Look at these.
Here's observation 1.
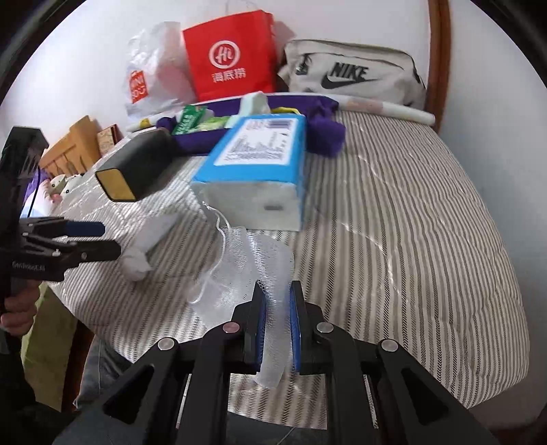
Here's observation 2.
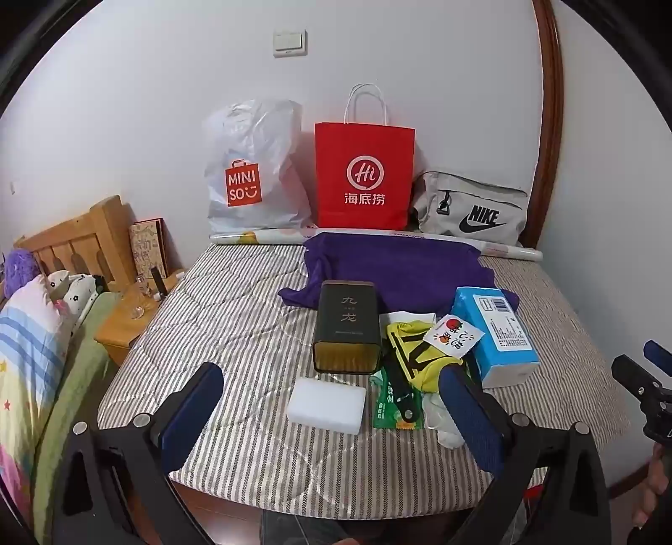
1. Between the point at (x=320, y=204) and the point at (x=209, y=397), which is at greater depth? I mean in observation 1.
the point at (x=320, y=204)
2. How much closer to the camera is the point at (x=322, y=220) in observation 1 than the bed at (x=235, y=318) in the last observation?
7.9in
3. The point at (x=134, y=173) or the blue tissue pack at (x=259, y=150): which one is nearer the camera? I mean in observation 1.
the blue tissue pack at (x=259, y=150)
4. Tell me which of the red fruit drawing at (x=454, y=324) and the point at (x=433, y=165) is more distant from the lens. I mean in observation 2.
the point at (x=433, y=165)
